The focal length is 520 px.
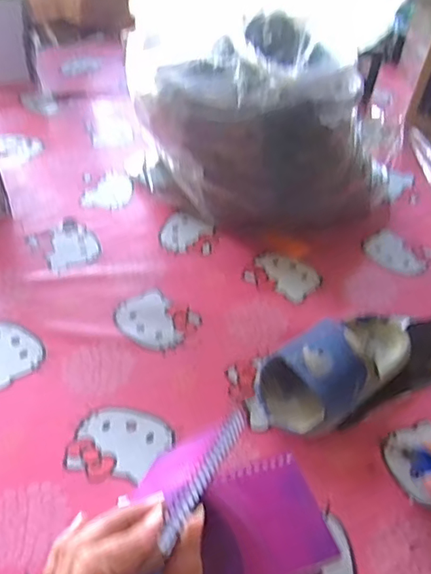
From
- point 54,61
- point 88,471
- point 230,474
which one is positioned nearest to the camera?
point 230,474

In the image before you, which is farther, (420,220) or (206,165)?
(420,220)

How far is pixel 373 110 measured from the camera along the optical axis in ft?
3.178

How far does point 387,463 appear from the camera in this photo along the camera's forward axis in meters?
0.440

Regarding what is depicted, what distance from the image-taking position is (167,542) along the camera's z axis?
0.238m

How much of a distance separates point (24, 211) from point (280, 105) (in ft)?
1.105

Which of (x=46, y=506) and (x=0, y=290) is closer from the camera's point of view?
(x=46, y=506)

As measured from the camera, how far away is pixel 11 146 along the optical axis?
76.1 cm

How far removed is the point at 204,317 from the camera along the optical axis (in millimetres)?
547

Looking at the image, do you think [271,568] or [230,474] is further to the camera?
[230,474]

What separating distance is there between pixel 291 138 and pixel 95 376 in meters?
0.327

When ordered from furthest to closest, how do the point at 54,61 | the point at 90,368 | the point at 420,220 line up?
the point at 54,61
the point at 420,220
the point at 90,368

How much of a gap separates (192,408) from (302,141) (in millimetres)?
317

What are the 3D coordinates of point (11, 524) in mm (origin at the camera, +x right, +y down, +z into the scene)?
(-155, 180, 380)

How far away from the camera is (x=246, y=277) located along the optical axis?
60.0cm

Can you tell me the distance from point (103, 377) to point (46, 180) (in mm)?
342

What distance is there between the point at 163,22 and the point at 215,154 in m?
1.445

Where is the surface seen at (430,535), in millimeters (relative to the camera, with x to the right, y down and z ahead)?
(167, 194, 397)

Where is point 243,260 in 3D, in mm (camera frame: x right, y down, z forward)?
(33, -31, 617)

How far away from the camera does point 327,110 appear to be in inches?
22.38

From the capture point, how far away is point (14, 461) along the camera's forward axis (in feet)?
1.364

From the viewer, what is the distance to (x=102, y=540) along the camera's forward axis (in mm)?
227

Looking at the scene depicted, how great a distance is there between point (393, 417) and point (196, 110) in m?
0.376
